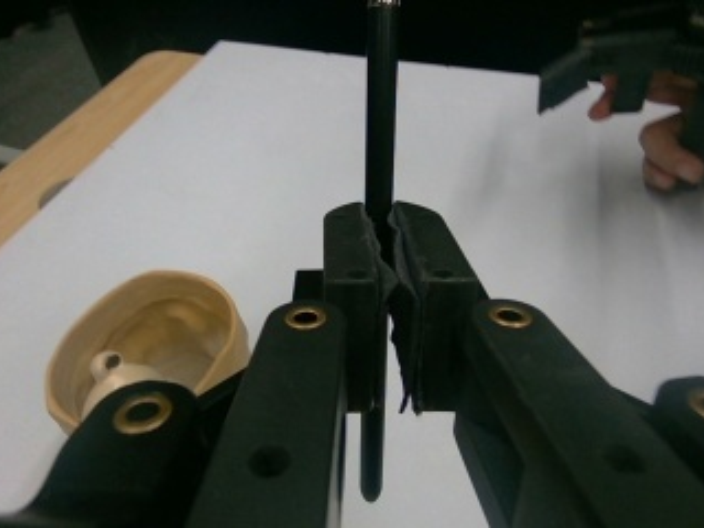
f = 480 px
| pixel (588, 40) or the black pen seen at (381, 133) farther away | pixel (588, 40) |
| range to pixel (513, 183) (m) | 0.36 |
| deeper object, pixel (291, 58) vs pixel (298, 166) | pixel (291, 58) |
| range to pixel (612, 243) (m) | 0.32 |
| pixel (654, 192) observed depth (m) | 0.35 |
